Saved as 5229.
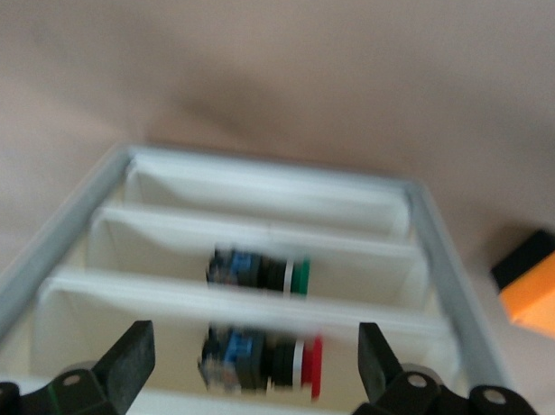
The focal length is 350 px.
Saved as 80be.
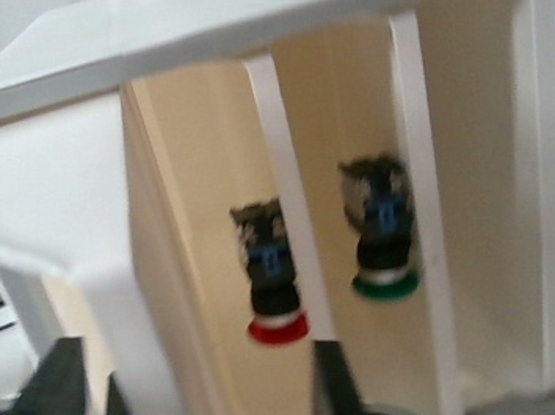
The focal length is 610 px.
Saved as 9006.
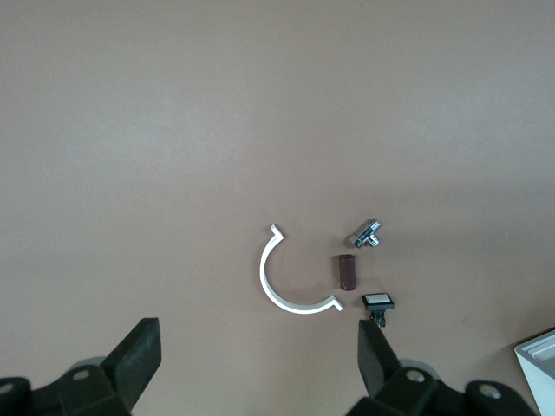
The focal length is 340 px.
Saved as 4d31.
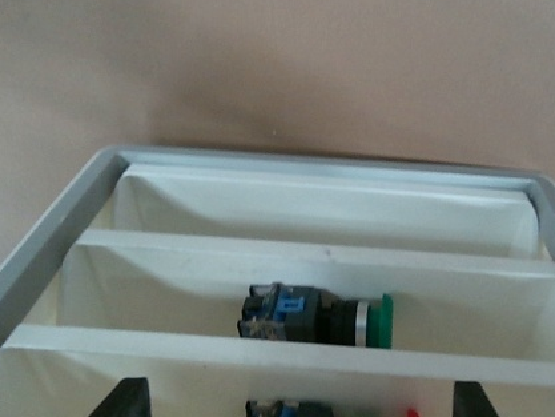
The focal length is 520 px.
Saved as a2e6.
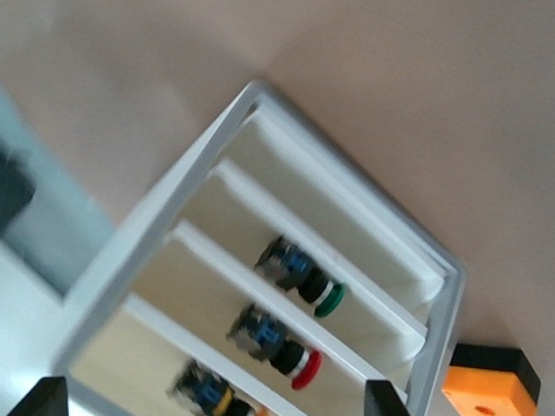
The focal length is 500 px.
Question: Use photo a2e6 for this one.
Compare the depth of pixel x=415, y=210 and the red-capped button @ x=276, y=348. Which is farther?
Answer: Pixel x=415, y=210

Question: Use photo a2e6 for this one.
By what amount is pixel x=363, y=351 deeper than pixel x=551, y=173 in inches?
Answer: 3.9 inches

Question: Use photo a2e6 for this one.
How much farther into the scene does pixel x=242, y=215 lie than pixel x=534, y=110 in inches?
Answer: 3.5 inches

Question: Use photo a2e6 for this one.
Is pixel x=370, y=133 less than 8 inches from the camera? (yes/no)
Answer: No

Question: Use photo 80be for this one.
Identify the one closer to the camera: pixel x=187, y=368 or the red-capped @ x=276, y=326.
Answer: Pixel x=187, y=368

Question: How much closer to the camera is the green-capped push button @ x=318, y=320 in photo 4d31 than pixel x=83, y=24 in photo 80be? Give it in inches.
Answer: 3.6 inches

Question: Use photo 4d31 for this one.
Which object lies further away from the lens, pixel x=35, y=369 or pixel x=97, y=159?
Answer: Pixel x=97, y=159

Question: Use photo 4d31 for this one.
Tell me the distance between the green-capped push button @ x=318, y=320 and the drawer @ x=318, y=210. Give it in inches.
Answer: 3.3 inches

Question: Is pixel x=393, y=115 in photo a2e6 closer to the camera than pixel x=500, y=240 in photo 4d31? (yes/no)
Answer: No

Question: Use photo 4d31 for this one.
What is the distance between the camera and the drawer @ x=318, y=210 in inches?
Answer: 12.8 inches

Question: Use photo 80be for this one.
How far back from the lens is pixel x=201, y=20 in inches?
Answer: 10.2 inches

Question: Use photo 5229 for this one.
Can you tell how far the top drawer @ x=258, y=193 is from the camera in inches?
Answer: 12.8 inches

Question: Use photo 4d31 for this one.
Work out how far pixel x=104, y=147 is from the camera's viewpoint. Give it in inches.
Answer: 14.2 inches

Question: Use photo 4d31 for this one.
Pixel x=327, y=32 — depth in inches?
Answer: 11.3 inches

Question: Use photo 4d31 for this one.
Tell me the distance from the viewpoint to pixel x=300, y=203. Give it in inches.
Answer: 12.8 inches

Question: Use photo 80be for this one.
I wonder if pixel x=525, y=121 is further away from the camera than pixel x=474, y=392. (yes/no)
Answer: No

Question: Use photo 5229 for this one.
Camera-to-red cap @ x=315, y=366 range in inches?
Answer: 8.5 inches

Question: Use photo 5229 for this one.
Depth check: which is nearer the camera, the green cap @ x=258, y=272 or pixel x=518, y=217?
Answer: The green cap @ x=258, y=272

